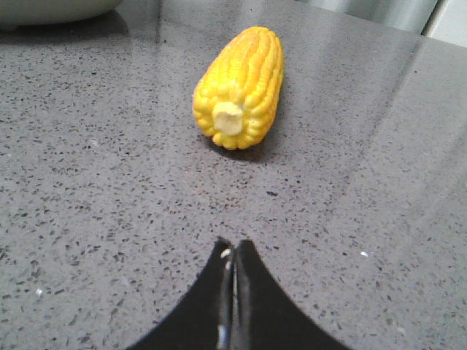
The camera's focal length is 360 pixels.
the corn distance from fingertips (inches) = 4
